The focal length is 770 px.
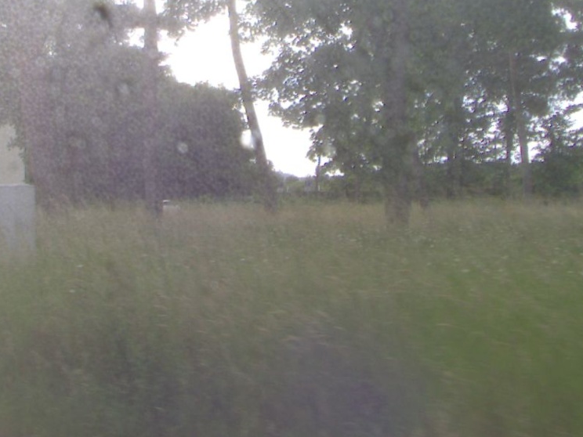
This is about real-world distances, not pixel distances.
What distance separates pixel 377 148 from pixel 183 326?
53.5 feet

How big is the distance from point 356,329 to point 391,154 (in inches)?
569

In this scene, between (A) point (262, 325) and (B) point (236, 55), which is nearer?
(A) point (262, 325)

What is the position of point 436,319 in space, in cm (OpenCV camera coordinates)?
(80, 55, 450)

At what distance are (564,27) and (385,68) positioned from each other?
3898 mm

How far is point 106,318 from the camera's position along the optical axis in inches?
172

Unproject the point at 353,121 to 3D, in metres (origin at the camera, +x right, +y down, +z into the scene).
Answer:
(1.56, -2.43, 20.40)

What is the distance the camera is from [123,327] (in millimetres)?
4547

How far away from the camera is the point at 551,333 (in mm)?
3698

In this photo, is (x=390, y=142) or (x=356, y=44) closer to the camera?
(x=390, y=142)

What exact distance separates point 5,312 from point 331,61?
13412mm

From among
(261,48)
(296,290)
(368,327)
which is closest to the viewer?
(368,327)

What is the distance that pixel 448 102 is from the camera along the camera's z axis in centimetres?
1956

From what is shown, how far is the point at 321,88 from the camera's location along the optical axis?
1834cm

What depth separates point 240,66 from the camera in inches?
1349

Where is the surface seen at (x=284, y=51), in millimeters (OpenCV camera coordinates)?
(-217, -4273, 20547)

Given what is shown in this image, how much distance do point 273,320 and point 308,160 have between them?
17508 mm

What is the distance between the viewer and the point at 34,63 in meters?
12.2

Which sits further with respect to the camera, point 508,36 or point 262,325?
point 508,36

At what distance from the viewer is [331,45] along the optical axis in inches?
715

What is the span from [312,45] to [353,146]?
11.7 feet

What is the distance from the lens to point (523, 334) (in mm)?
3775

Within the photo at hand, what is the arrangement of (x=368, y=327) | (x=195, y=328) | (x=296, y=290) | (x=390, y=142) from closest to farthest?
(x=368, y=327) → (x=296, y=290) → (x=195, y=328) → (x=390, y=142)
